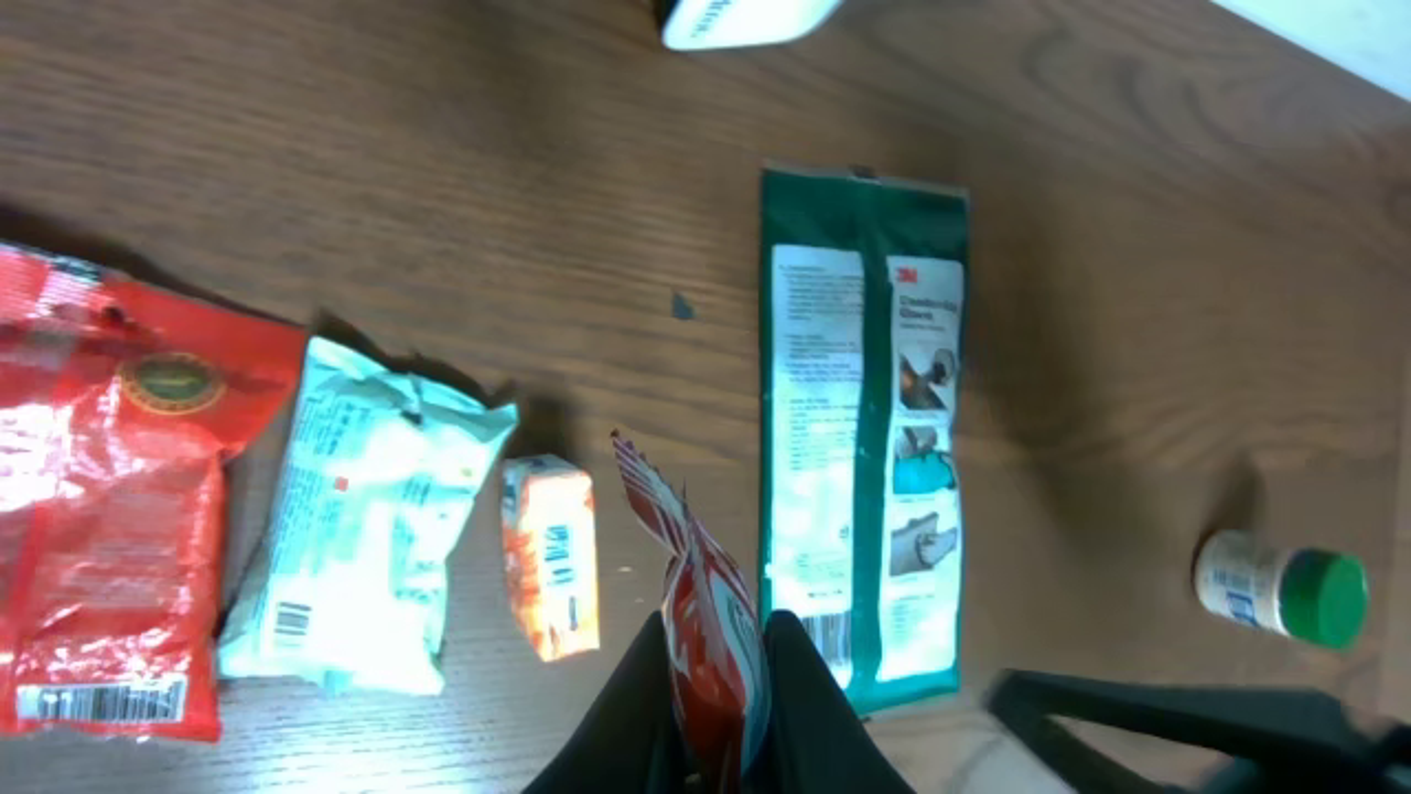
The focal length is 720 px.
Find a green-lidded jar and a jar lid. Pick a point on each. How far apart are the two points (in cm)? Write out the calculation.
Green-lidded jar: at (1286, 592), depth ≈ 50.3 cm
Jar lid: at (1326, 576), depth ≈ 48.9 cm
Offset in the image plane ≈ 2.2 cm
Depth offset = 50.3 − 48.9 = 1.4 cm
Straight-line distance = √(offset in the image plane² + depth offset²) = √(2.2² + 1.4²) = 2.6 cm
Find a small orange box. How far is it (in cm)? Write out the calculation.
Pixel: (545, 506)
Edge pixels: (546, 457), (553, 659)
Size in pixels = √((553 − 546)² + (659 − 457)²) = 202 px
Actual size ≈ 8.0 cm
Distance from the camera = focal length × actual size / size in pixels = 720 × 8.0 / 202 = 28.5 cm
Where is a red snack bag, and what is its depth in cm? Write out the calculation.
Pixel: (148, 378)
Edge pixels: (137, 735), (152, 288)
Size in pixels = √((152 − 137)² + (735 − 288)²) = 447 px
Actual size ≈ 15.5 cm
Distance from the camera = focal length × actual size / size in pixels = 720 × 15.5 / 447 = 25.0 cm
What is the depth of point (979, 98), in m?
0.433
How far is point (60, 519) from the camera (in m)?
0.227
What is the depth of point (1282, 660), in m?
0.624
